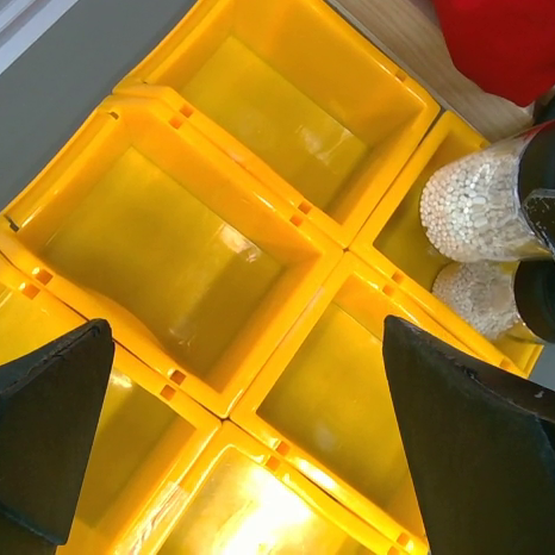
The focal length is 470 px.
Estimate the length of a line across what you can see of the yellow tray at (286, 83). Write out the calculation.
Real size ~ 17.7 cm
Opposite edges: (183, 20), (400, 167)
Apparent size = sqrt((400 - 183)**2 + (167 - 20)**2) = 262 px
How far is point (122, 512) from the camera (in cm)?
26.1
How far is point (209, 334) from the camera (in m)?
0.33
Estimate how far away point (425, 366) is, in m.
0.11
